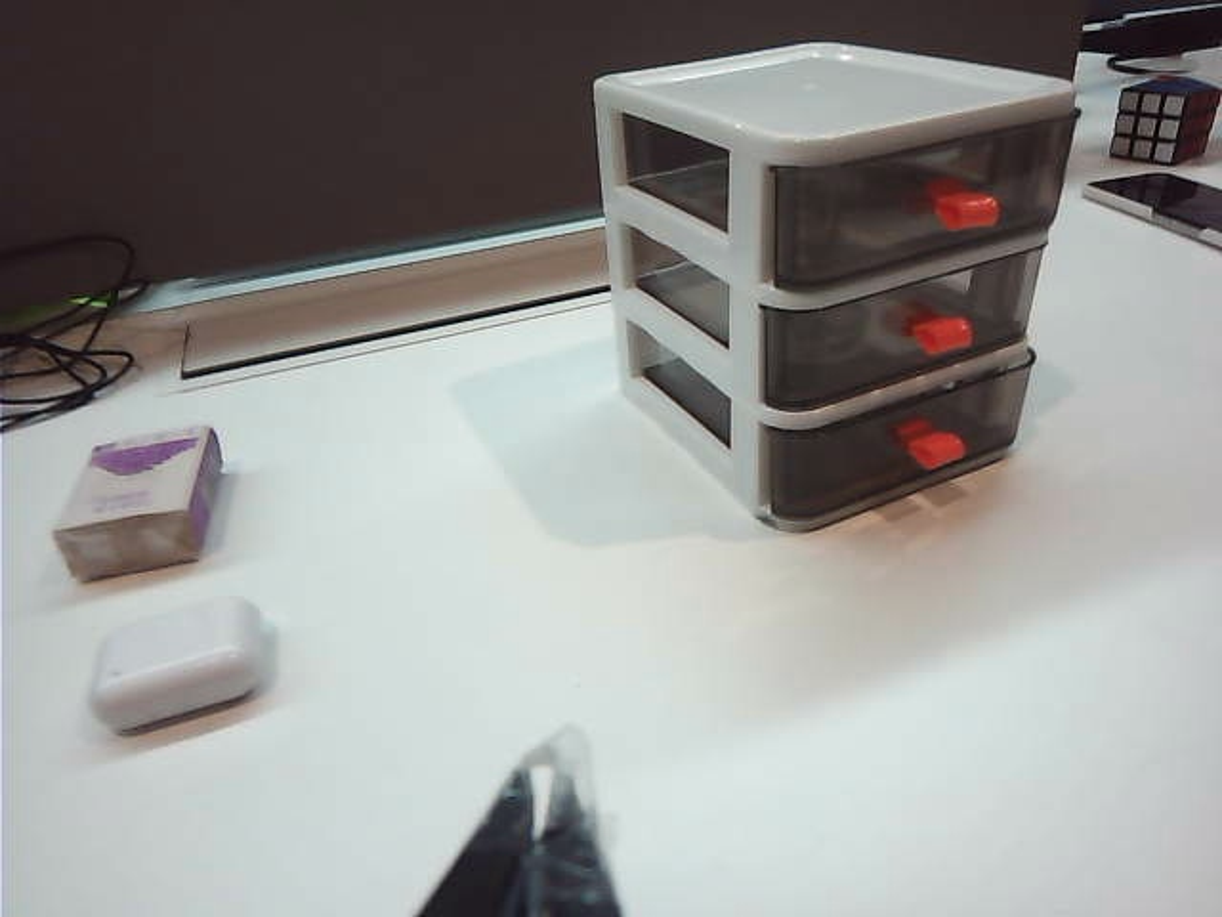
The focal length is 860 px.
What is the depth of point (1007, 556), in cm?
34.4
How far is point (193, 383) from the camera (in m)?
0.54
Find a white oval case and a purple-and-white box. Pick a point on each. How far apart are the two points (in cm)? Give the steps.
White oval case: at (182, 661), depth: about 30.2 cm
Purple-and-white box: at (140, 497), depth: about 37.9 cm
Offset across the image: about 7.9 cm
Depth offset = 37.9 - 30.2 = 7.7 cm
Straight-line distance = sqrt(offset across the image^2 + depth offset^2) = sqrt(7.9^2 + 7.7^2) = 11.0 cm
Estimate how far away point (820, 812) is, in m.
0.25
